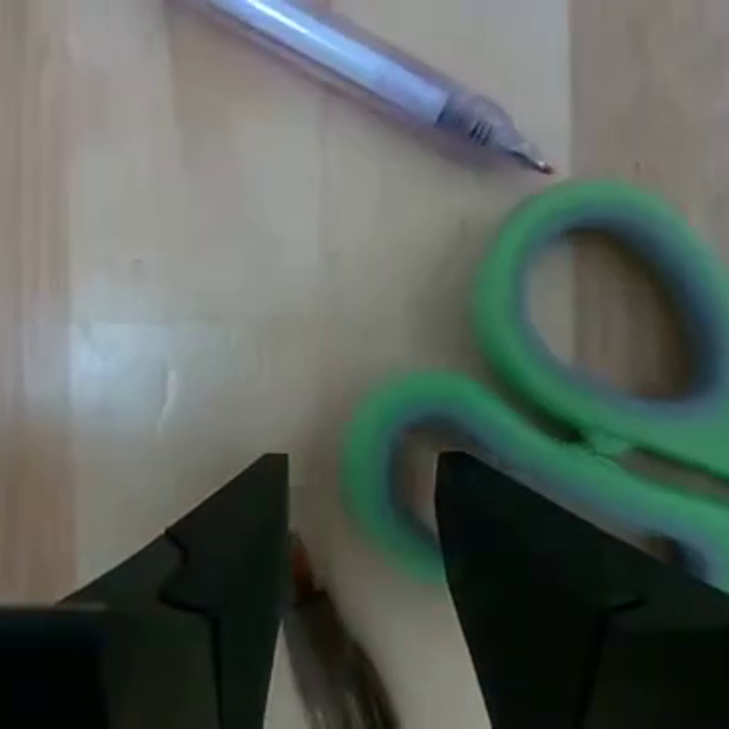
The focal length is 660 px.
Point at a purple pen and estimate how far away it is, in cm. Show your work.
Position in the image: (345, 59)
Edges: (362, 101), (392, 46)
Size in the image = sqrt((392 - 362)^2 + (101 - 46)^2) = 63 px
Actual size ≈ 1.0 cm
Depth = focal length * actual size / size in the image = 660 * 1.0 / 63 = 10.5 cm
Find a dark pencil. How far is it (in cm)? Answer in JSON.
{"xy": [325, 628], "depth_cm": 11.1}
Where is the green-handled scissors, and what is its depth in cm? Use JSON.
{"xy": [608, 406], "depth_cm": 10.7}
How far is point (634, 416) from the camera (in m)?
0.108
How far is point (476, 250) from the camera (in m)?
0.112
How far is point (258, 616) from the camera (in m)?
0.076
